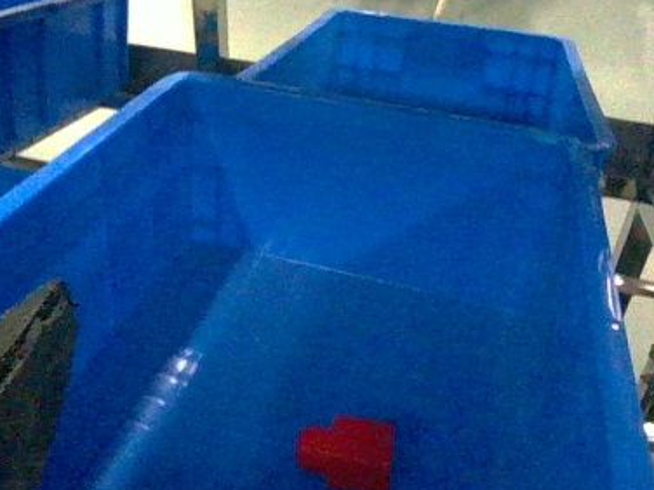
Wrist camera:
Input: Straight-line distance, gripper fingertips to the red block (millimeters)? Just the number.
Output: 349
